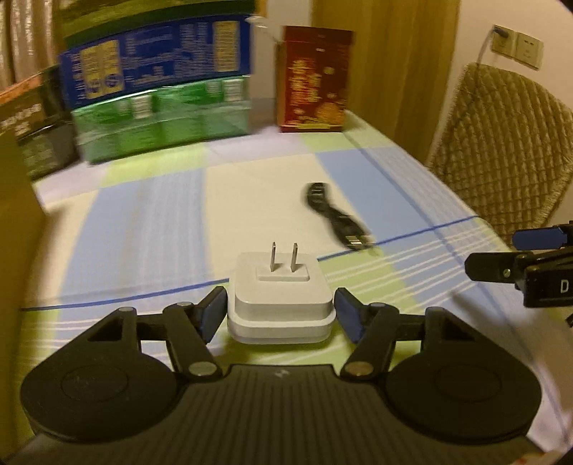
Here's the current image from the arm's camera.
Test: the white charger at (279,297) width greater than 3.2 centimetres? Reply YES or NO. YES.
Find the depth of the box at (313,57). The camera is 30.3 centimetres from the box at (313,57).
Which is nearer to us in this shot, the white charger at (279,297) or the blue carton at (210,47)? It looks like the white charger is nearer.
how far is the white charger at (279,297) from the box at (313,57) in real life Estimated: 31.8 centimetres.
